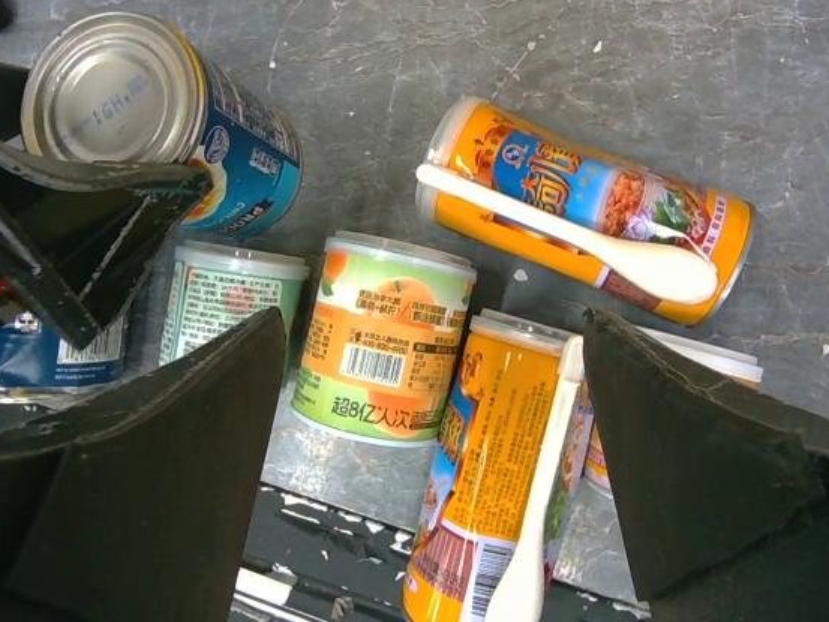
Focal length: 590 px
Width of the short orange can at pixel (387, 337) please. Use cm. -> 7.2 cm
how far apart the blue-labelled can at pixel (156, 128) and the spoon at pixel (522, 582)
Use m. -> 0.239 m
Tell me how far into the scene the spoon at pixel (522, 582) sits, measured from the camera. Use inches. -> 9.4 in
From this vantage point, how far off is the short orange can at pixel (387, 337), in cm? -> 25.4 cm
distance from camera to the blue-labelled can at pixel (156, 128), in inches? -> 9.4 in
